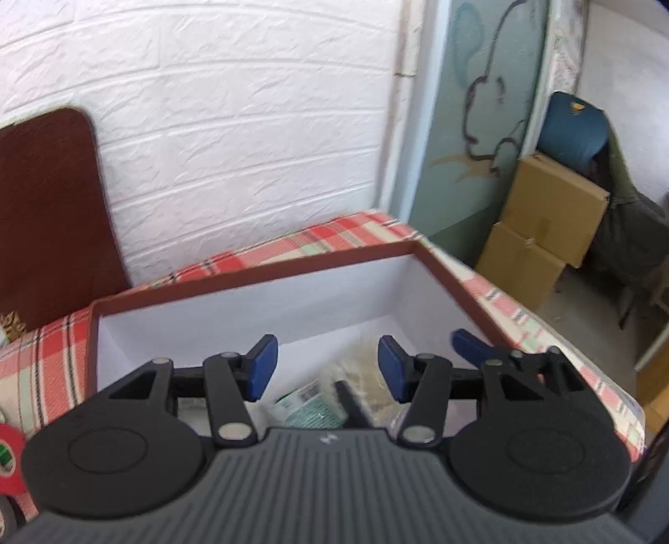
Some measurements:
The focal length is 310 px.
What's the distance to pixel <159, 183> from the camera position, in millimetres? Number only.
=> 316
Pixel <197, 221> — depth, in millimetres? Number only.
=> 380
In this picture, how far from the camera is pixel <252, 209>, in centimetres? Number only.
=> 43.1
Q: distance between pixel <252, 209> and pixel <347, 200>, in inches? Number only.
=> 7.6
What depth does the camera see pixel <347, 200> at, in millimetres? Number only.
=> 555
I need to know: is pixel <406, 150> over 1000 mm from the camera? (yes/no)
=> No
